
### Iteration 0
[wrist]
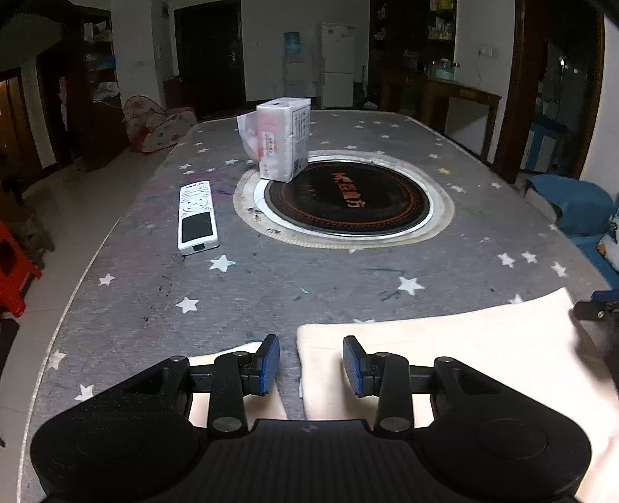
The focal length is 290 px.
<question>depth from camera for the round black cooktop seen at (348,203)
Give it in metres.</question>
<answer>0.368 m.</answer>
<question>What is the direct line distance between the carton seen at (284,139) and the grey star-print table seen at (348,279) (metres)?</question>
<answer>0.231 m.</answer>
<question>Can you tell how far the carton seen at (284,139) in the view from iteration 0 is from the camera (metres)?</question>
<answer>0.368 m.</answer>
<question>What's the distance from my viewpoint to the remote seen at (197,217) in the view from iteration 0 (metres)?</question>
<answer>0.315 m.</answer>

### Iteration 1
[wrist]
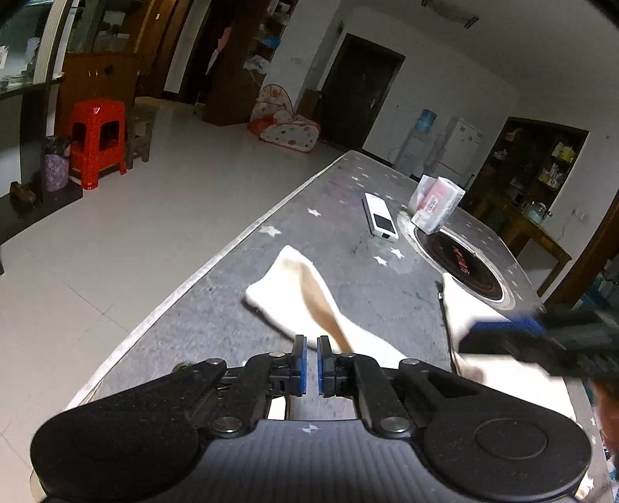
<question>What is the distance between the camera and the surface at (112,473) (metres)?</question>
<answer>0.034 m.</answer>
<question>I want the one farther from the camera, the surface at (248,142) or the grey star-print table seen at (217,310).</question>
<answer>The surface at (248,142).</answer>
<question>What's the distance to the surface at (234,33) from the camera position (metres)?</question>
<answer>2.507 m.</answer>
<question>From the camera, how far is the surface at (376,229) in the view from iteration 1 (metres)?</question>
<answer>0.432 m.</answer>
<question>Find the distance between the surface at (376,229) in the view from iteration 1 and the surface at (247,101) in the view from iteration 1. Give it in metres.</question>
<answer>3.826 m.</answer>
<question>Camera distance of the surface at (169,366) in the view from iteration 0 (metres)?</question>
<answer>0.086 m.</answer>
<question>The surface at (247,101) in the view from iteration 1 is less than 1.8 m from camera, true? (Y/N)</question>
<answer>N.</answer>
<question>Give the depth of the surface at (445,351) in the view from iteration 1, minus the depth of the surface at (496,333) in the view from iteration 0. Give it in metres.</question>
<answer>0.078 m.</answer>
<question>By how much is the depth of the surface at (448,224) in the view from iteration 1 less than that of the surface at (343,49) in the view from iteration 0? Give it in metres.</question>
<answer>2.516 m.</answer>
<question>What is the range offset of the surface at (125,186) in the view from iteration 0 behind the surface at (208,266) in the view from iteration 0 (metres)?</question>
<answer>1.770 m.</answer>
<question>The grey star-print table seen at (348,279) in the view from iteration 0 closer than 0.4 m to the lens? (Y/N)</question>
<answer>Y.</answer>
